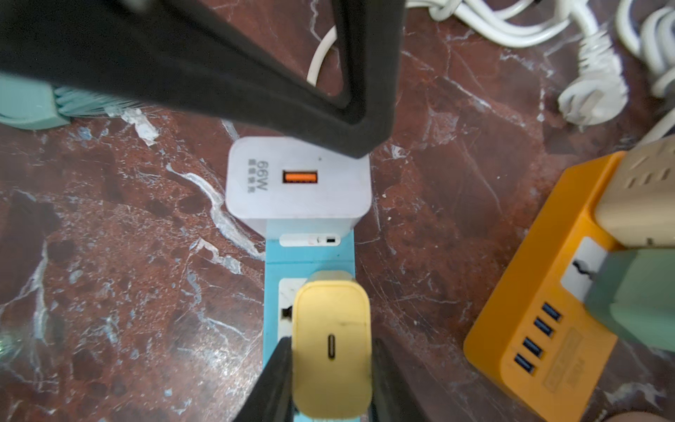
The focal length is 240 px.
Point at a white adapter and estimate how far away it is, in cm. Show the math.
Position in the image: (299, 195)
Edges: (225, 191), (371, 191)
Size in pixels = 371 − 225 = 146 px
Real size ≈ 5.1 cm
Depth = focal length × real size ÷ size in pixels = 240 × 5.1 ÷ 146 = 8.4 cm
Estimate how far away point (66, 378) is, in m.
0.139
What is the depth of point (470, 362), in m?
0.149
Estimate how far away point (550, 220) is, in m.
0.159
